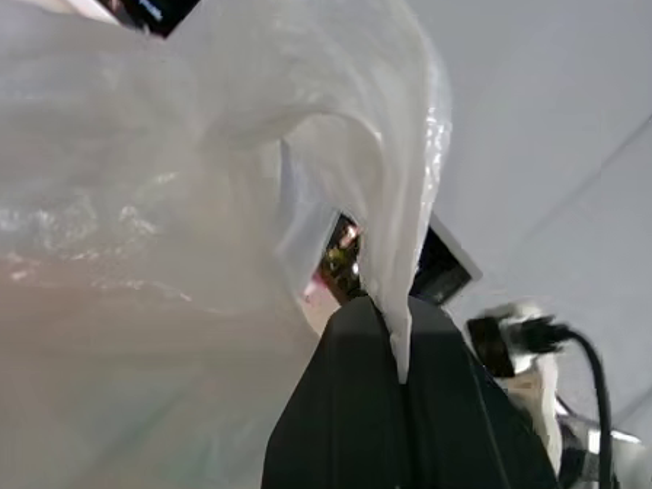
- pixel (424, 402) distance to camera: 2.6 inches.
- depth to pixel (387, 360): 2.8 inches.
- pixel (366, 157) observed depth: 3.4 inches.
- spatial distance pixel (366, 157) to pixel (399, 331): 1.1 inches.
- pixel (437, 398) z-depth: 2.6 inches.
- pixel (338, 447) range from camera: 2.4 inches.
